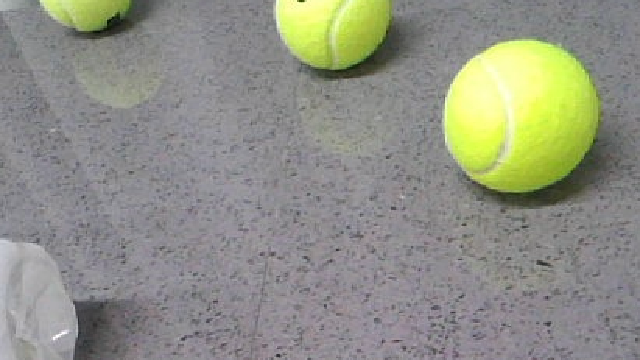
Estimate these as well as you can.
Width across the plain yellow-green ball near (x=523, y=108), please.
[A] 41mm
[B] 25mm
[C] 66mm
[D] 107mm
C
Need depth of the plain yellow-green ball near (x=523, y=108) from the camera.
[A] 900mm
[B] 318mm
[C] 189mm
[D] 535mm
B
